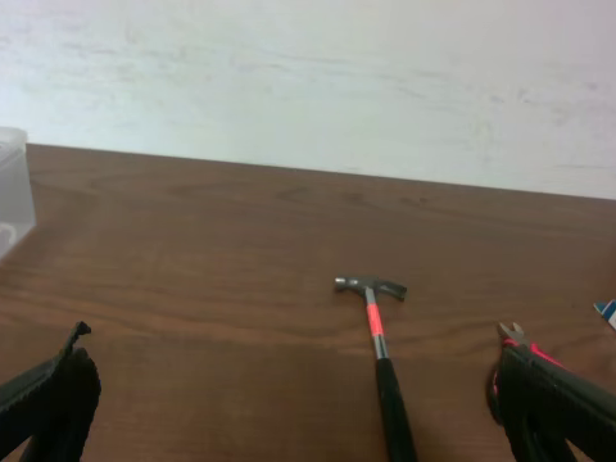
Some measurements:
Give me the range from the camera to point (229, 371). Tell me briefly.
Maybe 296 millimeters.
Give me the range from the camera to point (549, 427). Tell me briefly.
Maybe 78 millimeters.
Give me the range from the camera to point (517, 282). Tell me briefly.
Maybe 431 millimeters.
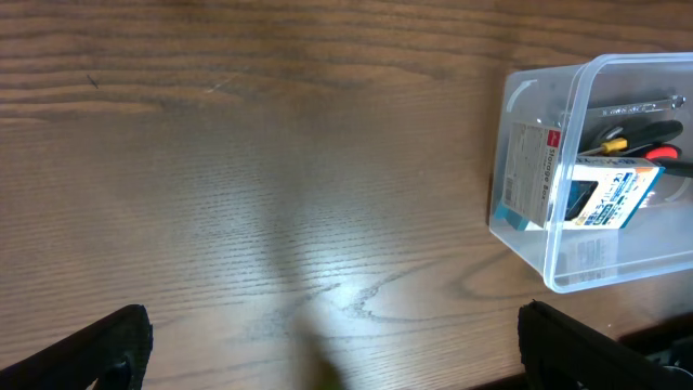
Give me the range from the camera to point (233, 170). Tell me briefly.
Maybe 290 millimeters.
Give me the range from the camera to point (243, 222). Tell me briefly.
Maybe 306 millimeters.
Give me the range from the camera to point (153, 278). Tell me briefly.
Maybe 301 millimeters.
